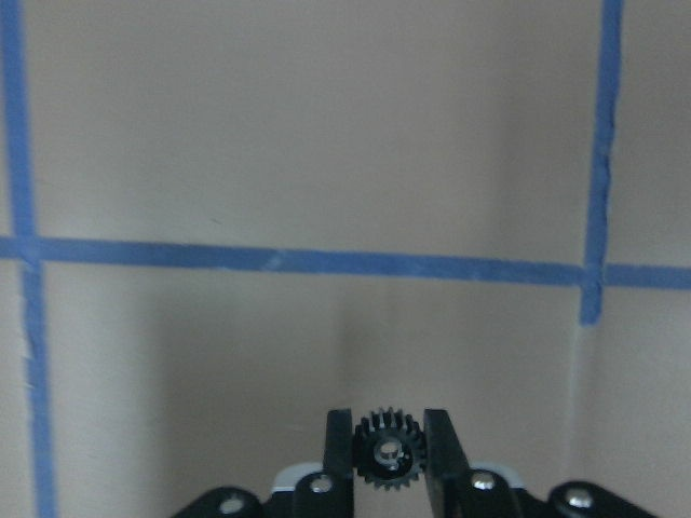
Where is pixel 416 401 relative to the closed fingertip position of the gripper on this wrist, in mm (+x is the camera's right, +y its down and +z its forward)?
(18, 6, 66)

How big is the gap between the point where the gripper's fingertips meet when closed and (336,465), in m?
0.04

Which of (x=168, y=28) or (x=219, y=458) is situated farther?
(x=219, y=458)

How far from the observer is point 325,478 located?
0.12m

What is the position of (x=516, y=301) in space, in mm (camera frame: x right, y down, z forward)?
(75, 18, 223)

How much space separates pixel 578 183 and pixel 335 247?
11.0cm

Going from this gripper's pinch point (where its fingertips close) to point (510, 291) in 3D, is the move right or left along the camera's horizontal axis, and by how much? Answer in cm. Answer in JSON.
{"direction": "right", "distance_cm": 5.9}

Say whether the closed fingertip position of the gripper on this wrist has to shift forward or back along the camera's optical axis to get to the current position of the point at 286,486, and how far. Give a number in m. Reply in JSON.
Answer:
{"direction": "back", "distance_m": 0.049}

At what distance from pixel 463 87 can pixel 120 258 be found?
0.16 meters

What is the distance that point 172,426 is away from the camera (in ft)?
0.73

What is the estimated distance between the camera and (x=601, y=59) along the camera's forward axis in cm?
21.3

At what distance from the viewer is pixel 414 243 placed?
0.22m

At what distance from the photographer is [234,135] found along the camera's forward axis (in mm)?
211

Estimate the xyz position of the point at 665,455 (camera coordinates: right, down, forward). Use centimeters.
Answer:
(14.9, 9.1, 23.4)

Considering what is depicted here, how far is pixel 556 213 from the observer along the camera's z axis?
0.22m

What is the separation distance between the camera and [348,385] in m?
0.23

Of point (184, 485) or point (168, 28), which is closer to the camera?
point (168, 28)

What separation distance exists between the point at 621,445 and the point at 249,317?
0.594 feet

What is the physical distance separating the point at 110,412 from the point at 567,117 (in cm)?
23.8

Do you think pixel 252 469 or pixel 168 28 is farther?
pixel 252 469

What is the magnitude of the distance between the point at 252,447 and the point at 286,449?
0.051 feet

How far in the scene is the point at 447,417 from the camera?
0.14 metres

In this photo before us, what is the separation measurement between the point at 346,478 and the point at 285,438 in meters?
0.12

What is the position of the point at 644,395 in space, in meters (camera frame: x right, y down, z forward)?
(0.136, 0.062, 0.230)

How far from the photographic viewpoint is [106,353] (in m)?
0.22
